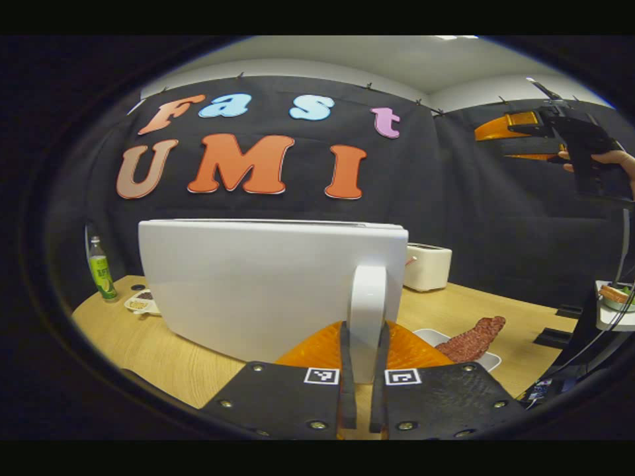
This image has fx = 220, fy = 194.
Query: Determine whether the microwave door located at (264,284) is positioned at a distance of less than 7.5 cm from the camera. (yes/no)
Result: no
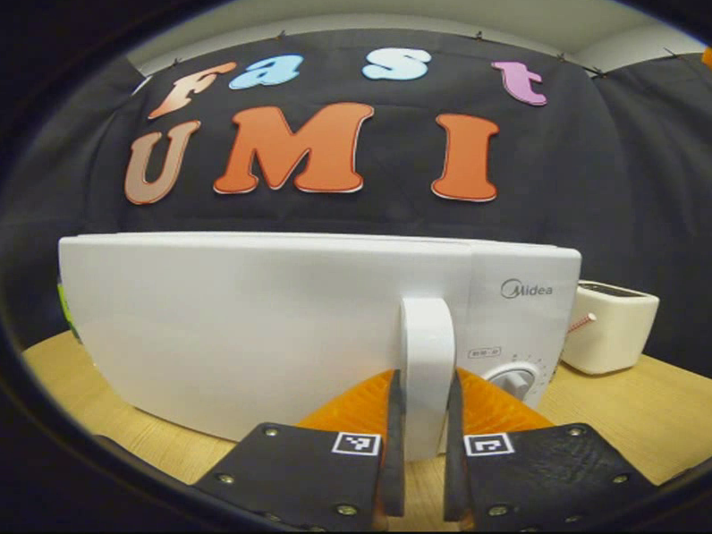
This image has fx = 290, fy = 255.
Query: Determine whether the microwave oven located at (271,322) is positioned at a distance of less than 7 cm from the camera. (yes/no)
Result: no
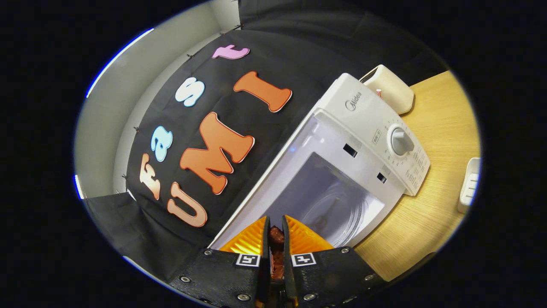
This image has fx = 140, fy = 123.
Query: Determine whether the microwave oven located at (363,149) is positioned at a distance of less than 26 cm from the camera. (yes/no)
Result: yes
